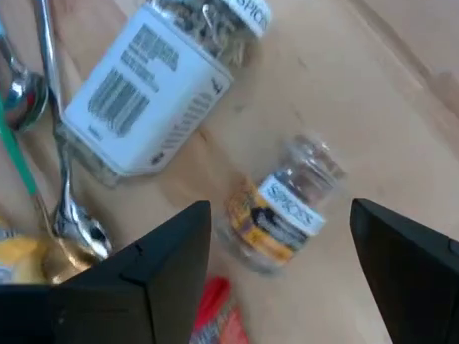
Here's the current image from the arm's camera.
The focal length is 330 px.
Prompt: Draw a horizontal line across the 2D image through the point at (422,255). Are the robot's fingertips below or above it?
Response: Above.

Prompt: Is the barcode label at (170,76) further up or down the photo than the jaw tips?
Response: Up.

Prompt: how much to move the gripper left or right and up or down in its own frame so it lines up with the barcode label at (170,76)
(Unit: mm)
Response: Left: 47 mm and up: 42 mm.

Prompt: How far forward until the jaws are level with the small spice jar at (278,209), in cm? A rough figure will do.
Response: 2 cm.

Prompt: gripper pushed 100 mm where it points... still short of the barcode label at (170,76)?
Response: No.

